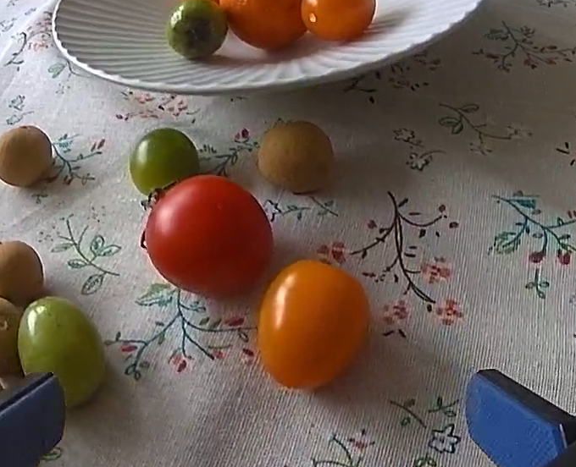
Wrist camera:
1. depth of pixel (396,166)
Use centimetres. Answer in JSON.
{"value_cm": 23.6}
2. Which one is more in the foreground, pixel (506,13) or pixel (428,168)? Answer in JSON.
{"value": "pixel (428,168)"}
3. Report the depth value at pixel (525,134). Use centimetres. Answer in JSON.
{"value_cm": 24.1}
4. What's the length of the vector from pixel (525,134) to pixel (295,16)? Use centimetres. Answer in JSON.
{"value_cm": 11.0}
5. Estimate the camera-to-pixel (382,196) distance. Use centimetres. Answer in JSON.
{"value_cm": 22.7}
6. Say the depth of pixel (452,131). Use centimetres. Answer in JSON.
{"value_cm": 24.8}
